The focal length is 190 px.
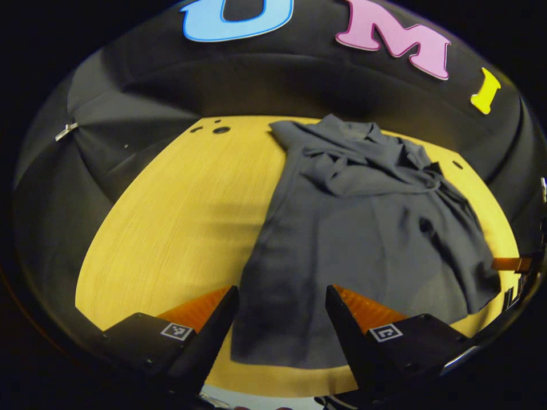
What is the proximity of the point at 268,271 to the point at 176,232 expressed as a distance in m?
0.154

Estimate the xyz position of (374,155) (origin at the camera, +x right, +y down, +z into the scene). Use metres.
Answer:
(0.209, -0.120, 0.327)

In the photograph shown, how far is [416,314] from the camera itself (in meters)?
0.137

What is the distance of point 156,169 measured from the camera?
1.224ft

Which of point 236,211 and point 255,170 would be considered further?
point 255,170

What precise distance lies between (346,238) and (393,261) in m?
0.080

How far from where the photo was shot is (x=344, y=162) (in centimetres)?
32.7

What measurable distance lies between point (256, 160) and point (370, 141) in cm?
31.7

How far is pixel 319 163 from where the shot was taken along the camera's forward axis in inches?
12.25

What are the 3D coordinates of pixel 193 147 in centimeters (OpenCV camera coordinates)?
(-21.6, -17.6, 43.5)

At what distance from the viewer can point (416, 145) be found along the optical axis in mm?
373

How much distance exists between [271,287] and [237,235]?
9.4 cm

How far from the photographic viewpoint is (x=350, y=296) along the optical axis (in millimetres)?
111

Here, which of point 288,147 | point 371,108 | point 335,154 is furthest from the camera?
point 371,108

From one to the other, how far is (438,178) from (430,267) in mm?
206

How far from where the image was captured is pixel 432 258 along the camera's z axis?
189mm

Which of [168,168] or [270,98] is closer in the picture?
[168,168]

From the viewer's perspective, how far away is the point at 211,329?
0.239 ft

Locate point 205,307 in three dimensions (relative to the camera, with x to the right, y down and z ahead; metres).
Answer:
(-0.047, 0.077, 0.098)

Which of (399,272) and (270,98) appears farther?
(270,98)

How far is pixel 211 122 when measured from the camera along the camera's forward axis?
0.559m

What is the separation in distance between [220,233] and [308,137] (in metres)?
0.277

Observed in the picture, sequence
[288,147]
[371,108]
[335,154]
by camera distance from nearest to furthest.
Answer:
[335,154], [288,147], [371,108]
